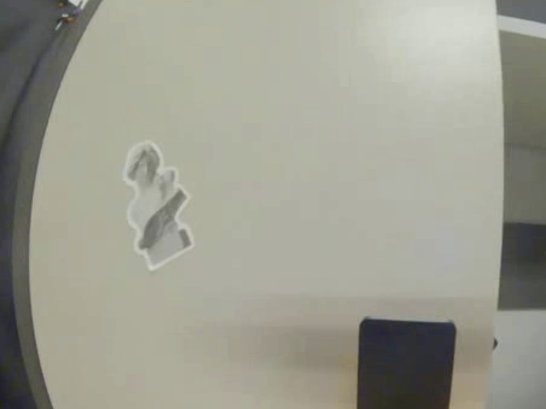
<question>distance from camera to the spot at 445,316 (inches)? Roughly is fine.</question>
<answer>Maybe 5 inches.</answer>
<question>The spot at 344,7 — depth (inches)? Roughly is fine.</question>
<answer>Its depth is about 7 inches.</answer>
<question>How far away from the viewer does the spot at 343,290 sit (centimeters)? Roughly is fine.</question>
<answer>I'd estimate 15 centimeters.</answer>
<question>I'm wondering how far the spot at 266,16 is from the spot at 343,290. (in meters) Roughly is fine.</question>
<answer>About 0.16 meters.</answer>
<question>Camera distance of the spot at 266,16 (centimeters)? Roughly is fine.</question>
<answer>About 18 centimeters.</answer>
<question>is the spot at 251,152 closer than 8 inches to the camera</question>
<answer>yes</answer>
